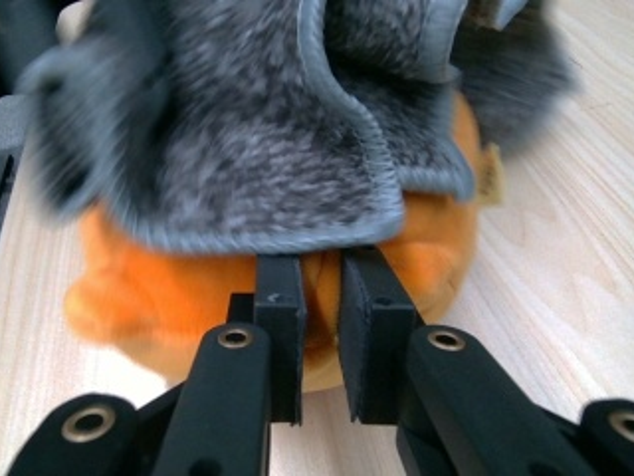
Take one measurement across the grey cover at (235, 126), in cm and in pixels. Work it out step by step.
Actual span ≈ 9.2 cm
Endpoints: (36, 126), (450, 126)
Apparent span = 450 − 36 = 414 px
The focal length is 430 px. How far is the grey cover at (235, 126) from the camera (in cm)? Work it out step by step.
Depth = focal length × actual span ÷ apparent span = 430 × 9.2 ÷ 414 = 9.6 cm
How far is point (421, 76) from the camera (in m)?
0.099
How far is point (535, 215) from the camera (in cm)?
19.5
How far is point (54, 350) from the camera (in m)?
0.172
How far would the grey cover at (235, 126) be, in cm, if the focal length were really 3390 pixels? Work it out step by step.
Depth = focal length × actual span ÷ apparent span = 3390 × 9.2 ÷ 414 = 75.3 cm
